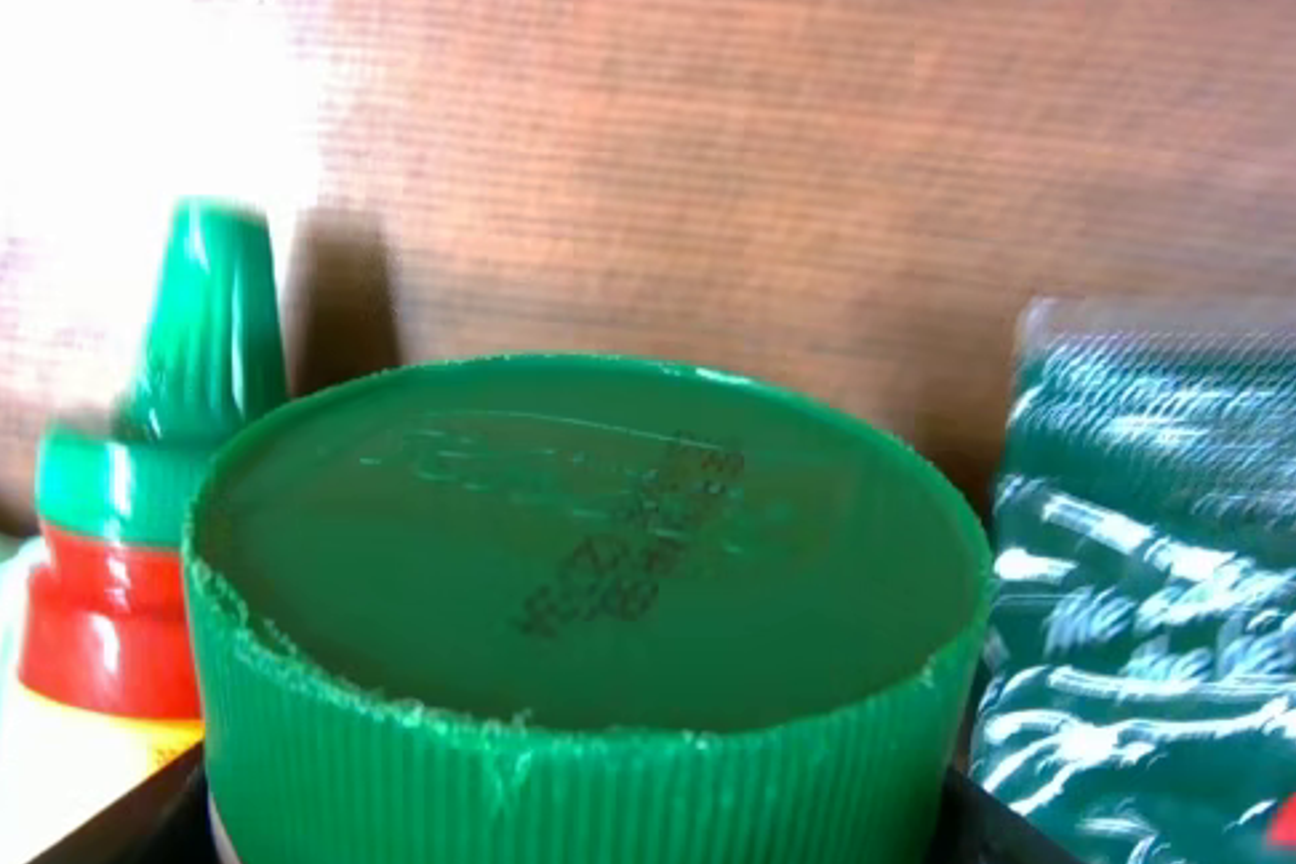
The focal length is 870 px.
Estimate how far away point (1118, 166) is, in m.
0.117
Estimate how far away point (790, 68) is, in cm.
12.0
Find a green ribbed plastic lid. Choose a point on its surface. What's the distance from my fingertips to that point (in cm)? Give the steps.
Where the fingertips would meet: pixel (563, 776), depth ≈ 9.5 cm
Green ribbed plastic lid: pixel (588, 582), depth ≈ 6.5 cm
Forward = object depth - fingertip depth = 6.5 - 9.5 = -3.0 cm
Right of the fingertips ≈ 0.2 cm
Down from the fingertips ≈ -2.6 cm
Distance = sqrt(forward^2 + right^2 + down^2) = sqrt((-3.0)^2 + 0.2^2 + (-2.6)^2) = 4.0 cm
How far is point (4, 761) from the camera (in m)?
0.127
